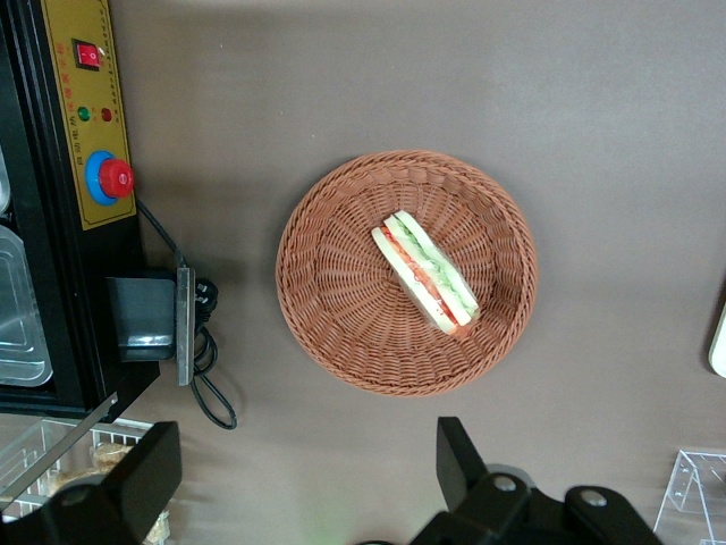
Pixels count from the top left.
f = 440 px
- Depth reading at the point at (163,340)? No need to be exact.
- About 54cm from the camera.
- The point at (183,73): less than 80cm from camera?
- yes
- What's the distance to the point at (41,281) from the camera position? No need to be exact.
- 44cm, roughly.
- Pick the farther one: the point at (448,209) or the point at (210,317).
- The point at (210,317) is further.
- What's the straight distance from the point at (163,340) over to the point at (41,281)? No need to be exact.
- It's about 15cm.
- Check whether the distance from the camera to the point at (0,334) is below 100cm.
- yes
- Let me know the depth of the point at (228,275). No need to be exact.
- It's roughly 57cm from the lens.
